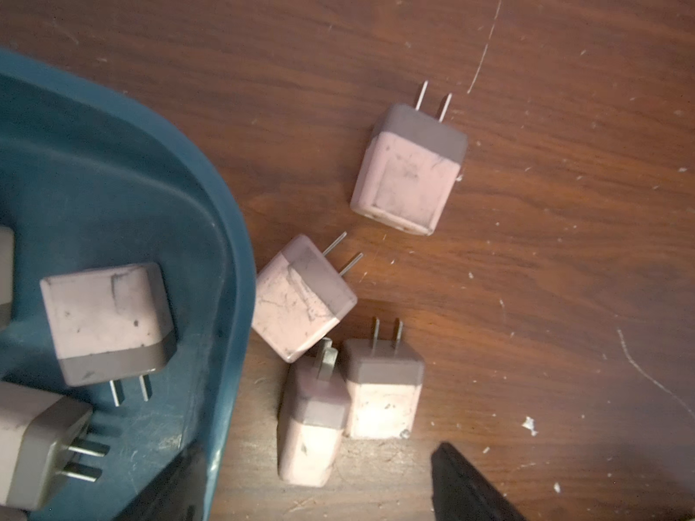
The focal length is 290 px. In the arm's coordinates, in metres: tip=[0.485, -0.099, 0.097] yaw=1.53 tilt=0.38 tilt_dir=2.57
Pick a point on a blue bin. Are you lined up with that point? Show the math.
Blue bin: pixel (30, 150)
Where the gripper would land: (297, 372)
Error right in the image: about -0.115 m
Error up in the image: about 0.095 m
Image right, in the arm's axes = (cos(yaw), sin(yaw)) = (cos(1.53), sin(1.53)) = (0.041, 0.999)
Image up, in the arm's axes = (-sin(yaw), cos(yaw)) = (-0.999, 0.041)
Move = error right * image right + error up * image up = -0.115 * (0.041, 0.999) + 0.095 * (-0.999, 0.041) = (-0.100, -0.111) m
New position = tip + move = (0.485, -0.099) + (-0.100, -0.111) = (0.385, -0.210) m
Length of the move = sqrt((-0.100)^2 + (-0.111)^2) = 0.149 m
Lined up (within 0.02 m)? 0.149 >= 0.02, so no
